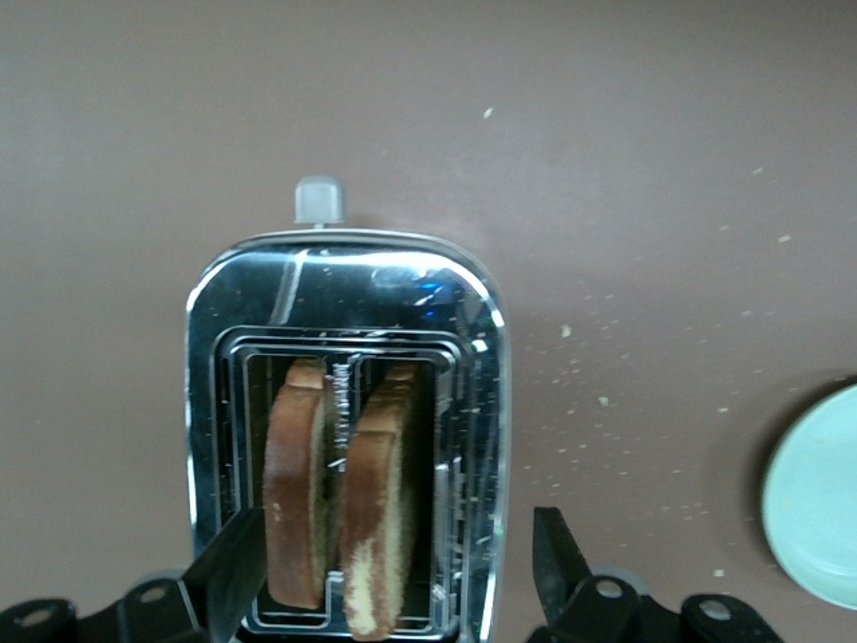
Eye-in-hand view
> Pushing it toward the image centre, which direction does the blue plate at (810, 481) go: right or left?
1. right
2. left
2
> Which half of the photo could be discarded by mistake without losing the blue plate at (810, 481), right or left?
1. right
2. left
2
